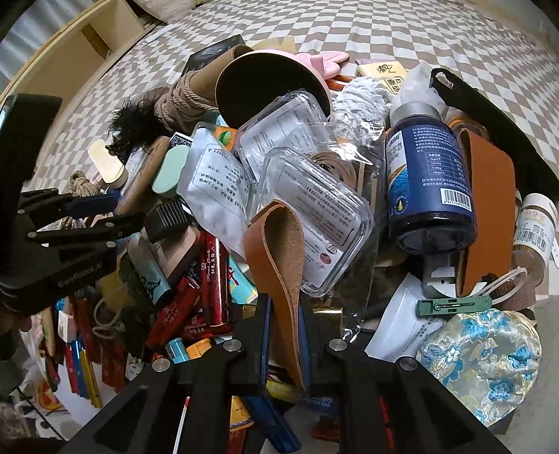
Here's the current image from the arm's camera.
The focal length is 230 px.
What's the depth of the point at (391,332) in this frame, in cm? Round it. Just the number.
13

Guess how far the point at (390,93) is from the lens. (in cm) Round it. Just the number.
15

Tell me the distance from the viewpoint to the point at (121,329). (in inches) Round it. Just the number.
6

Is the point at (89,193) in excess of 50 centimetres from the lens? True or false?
False.

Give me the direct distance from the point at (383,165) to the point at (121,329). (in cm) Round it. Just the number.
25

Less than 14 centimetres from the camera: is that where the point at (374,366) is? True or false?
True.

